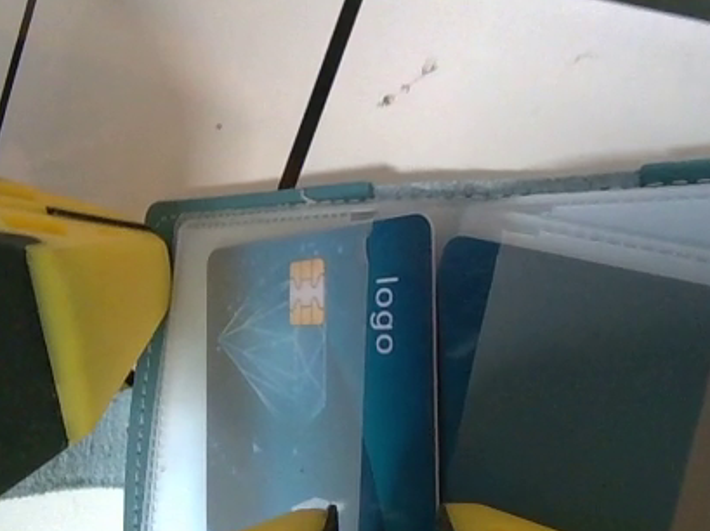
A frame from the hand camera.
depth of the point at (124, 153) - 15.7 cm.
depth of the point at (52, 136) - 17.2 cm.
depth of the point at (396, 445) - 9.9 cm.
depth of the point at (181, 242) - 14.2 cm.
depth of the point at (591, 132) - 10.1 cm.
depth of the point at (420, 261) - 10.2 cm.
